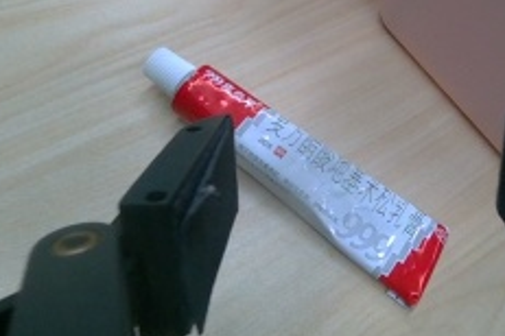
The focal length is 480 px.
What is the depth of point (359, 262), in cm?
16.5
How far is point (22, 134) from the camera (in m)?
0.17
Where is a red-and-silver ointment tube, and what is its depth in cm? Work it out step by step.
Position in the image: (377, 228)
Opposite edges: (173, 52), (431, 272)
Apparent size = sqrt((431 - 173)**2 + (272 - 52)**2) = 339 px
True size ~ 12.4 cm
Distance from the camera = focal length * true size / apparent size = 480 * 12.4 / 339 = 17.6 cm
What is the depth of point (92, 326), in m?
0.05
